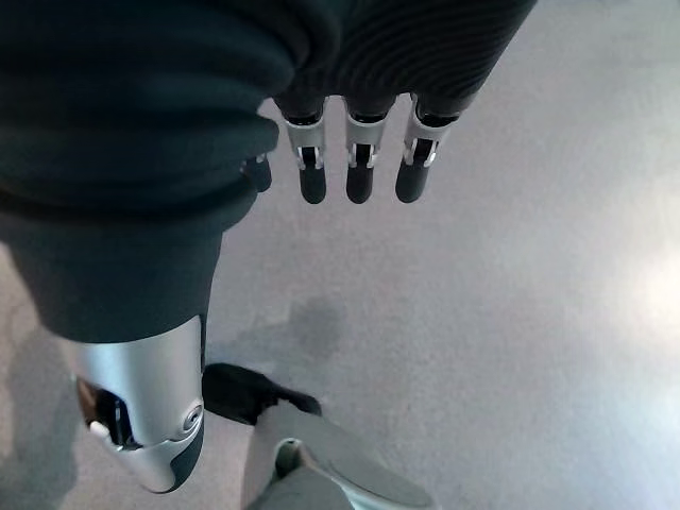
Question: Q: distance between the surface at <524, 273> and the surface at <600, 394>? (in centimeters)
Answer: About 24.8 centimeters

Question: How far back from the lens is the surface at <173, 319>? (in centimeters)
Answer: About 8.8 centimeters

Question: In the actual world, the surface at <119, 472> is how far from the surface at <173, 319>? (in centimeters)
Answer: About 53.1 centimeters

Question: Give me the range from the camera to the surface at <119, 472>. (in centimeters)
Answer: About 47.1 centimeters

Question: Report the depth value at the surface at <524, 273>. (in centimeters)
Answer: About 62.8 centimeters

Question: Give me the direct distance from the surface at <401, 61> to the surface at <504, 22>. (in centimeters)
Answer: About 2.2 centimeters

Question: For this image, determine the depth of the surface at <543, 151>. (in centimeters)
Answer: About 70.1 centimeters

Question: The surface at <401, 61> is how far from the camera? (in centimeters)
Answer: About 8.2 centimeters

